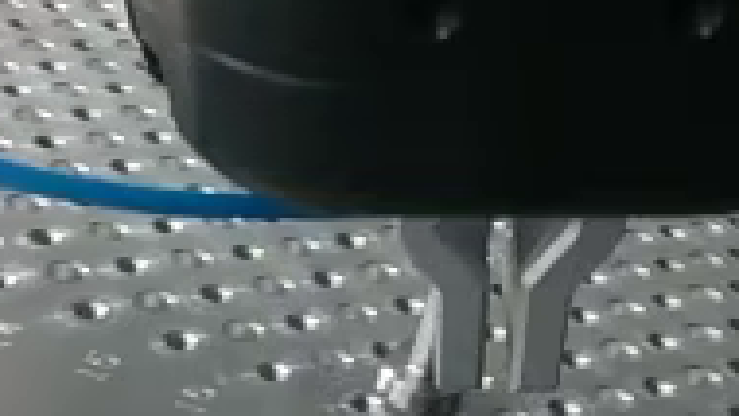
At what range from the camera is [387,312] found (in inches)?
10.53

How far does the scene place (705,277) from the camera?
31.5 cm

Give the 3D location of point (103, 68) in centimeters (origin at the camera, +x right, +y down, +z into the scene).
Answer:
(-7.7, -4.0, 34.9)

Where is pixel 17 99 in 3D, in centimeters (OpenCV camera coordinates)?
(-9.3, -2.8, 31.8)

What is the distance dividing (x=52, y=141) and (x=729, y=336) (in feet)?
0.581

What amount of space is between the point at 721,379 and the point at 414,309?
0.243 ft

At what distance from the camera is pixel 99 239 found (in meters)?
0.272

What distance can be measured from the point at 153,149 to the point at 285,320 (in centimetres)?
7.6

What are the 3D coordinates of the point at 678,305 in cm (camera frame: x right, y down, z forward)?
(7.9, 2.5, 30.0)

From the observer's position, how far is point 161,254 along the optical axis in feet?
0.878

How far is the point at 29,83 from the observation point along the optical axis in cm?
32.8

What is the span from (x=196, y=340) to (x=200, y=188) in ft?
0.210

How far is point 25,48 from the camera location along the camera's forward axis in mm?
350

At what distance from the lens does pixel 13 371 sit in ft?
0.731

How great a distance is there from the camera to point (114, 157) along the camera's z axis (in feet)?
0.991

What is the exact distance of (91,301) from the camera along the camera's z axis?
248mm
